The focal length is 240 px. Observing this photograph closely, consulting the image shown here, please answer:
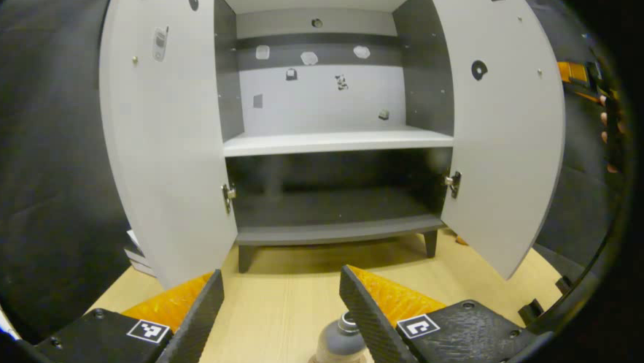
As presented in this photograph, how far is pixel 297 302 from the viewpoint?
0.407m

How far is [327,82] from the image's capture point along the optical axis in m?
0.593

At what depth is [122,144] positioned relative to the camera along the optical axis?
5.36 inches

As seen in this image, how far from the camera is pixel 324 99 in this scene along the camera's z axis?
61.4 centimetres

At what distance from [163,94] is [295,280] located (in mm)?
464

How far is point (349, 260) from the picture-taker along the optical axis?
0.526 m

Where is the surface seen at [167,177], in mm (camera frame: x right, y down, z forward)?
(-164, -4, 209)

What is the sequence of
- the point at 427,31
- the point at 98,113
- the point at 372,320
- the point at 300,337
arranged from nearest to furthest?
the point at 372,320, the point at 300,337, the point at 427,31, the point at 98,113

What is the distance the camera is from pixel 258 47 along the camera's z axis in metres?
0.531

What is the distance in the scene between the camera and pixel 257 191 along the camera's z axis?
2.065 feet

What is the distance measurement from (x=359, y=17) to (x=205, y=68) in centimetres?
51.9

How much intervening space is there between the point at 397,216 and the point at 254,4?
705 mm

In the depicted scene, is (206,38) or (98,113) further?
(98,113)

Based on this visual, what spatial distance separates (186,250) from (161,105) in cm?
19.6

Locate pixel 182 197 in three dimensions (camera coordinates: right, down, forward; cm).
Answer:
(-16.3, 2.4, 23.9)

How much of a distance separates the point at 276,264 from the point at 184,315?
47.1 centimetres

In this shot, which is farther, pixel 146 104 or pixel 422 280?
pixel 422 280

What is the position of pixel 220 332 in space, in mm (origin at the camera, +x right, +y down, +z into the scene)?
(-167, 321, 313)

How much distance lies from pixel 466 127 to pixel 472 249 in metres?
0.370

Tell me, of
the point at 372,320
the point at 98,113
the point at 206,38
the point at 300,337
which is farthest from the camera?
the point at 98,113

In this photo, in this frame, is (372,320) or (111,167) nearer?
(372,320)

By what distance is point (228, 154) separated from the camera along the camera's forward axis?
373mm

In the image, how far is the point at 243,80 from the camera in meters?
0.565
